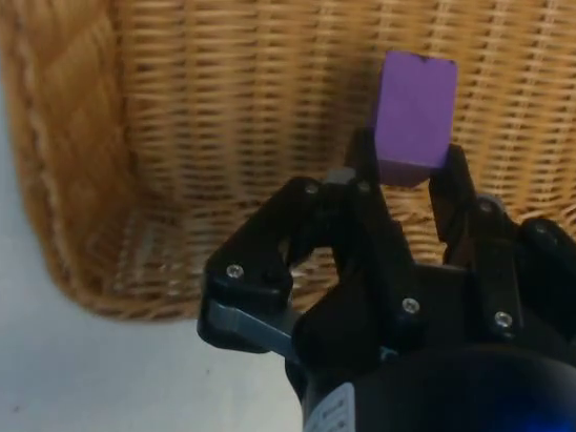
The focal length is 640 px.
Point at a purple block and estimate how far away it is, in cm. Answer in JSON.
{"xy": [415, 118], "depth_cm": 21.9}
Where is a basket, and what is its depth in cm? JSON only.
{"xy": [238, 116], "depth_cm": 27.6}
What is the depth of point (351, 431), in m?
0.112
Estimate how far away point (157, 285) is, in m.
0.279
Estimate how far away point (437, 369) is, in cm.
11.7
